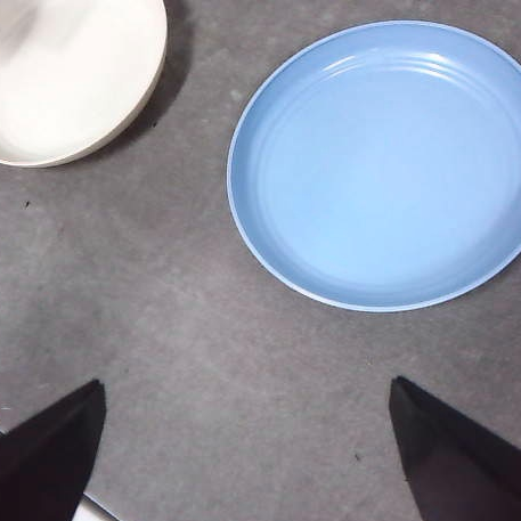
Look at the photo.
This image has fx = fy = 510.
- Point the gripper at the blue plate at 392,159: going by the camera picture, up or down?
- up
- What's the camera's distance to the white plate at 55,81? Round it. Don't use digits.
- forty-four centimetres
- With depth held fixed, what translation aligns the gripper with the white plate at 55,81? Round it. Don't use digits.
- left by sixteen centimetres, up by six centimetres
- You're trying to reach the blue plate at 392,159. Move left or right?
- right
